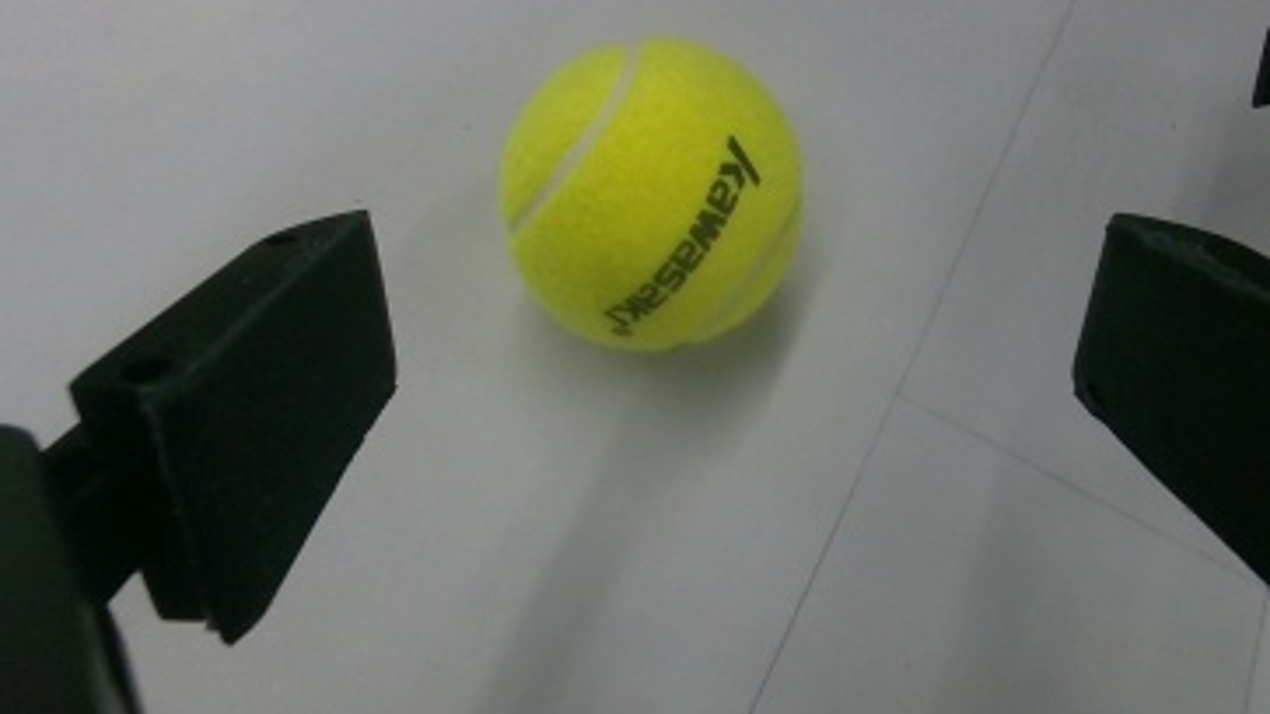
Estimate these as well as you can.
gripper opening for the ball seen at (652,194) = 2.4 inches
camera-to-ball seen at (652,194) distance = 5.4 inches
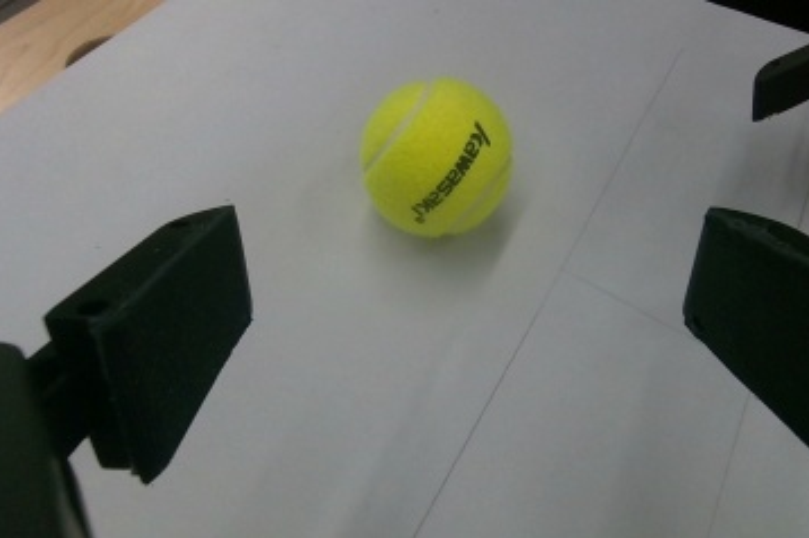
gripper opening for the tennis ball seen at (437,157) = 2.4 inches
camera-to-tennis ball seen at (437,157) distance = 7.2 inches
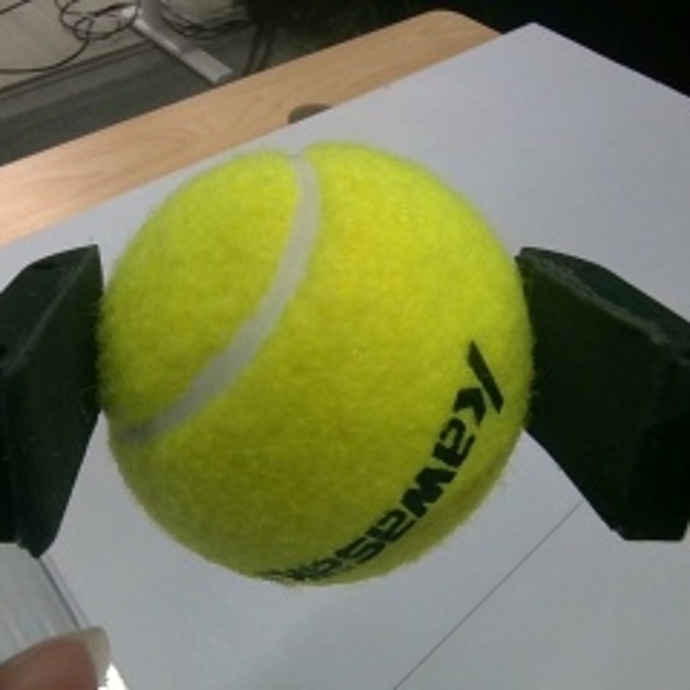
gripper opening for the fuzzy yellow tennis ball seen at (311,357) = 2.6 inches
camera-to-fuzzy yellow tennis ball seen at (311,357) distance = 3.1 inches
